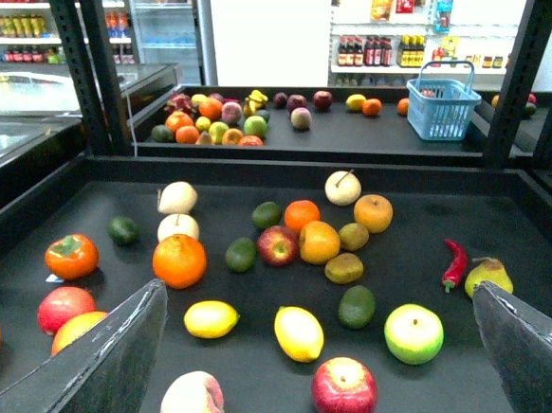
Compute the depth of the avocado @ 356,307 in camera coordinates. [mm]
596
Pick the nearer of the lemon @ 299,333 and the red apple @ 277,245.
lemon
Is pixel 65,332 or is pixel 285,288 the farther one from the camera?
pixel 285,288
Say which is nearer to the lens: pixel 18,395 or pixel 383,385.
pixel 18,395
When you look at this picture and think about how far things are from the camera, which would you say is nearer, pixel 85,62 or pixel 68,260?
pixel 68,260
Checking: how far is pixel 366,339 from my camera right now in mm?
590
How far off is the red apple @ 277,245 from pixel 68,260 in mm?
384
